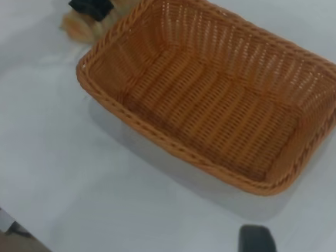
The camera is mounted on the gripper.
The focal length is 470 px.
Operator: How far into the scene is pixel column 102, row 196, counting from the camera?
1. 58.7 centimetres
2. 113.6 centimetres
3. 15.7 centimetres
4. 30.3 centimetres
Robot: 1
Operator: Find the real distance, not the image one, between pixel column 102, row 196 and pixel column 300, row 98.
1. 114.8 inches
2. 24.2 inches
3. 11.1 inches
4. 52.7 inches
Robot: 3
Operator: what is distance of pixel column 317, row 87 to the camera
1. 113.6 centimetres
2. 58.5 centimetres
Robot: 2
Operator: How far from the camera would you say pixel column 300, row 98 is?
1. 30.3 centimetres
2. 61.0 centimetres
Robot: 2
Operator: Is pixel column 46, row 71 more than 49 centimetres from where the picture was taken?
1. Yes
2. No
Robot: 1
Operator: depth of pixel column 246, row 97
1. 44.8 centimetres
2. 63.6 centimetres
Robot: 2
